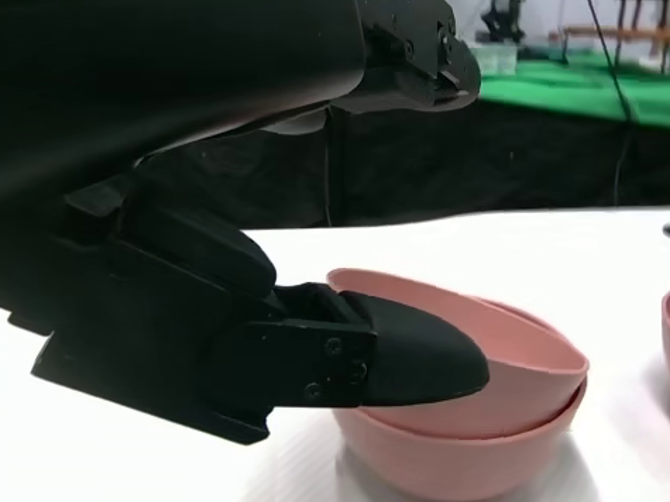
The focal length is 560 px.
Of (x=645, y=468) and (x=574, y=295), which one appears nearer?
(x=645, y=468)

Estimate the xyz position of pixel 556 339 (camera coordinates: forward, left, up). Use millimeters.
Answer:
(261, -106, -42)

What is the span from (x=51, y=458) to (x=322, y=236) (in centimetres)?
32.9

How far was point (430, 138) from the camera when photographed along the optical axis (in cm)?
92.4

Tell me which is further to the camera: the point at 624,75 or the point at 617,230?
the point at 624,75

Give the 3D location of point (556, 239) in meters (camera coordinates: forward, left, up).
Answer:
(0.550, -0.224, 0.012)

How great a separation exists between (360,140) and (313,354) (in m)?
0.843

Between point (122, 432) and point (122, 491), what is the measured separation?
0.040 meters

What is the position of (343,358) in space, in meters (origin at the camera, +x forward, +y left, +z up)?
(0.114, -0.002, -0.022)

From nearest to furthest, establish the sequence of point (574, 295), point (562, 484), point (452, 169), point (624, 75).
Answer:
point (562, 484)
point (574, 295)
point (452, 169)
point (624, 75)

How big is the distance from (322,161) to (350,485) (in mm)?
692

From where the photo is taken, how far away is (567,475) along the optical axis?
262 mm

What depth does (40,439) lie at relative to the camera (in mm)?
289

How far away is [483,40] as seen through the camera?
1.342 m

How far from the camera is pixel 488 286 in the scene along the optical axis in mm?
451

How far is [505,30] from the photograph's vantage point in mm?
1286

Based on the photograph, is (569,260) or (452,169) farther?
(452,169)

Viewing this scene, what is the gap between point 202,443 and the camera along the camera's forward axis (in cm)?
28.8

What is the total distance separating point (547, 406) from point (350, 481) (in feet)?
0.336

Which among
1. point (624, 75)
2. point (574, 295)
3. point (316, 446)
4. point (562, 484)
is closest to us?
point (562, 484)

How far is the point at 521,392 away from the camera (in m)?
0.200

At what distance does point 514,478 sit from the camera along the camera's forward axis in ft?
0.717

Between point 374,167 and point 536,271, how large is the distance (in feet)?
1.664
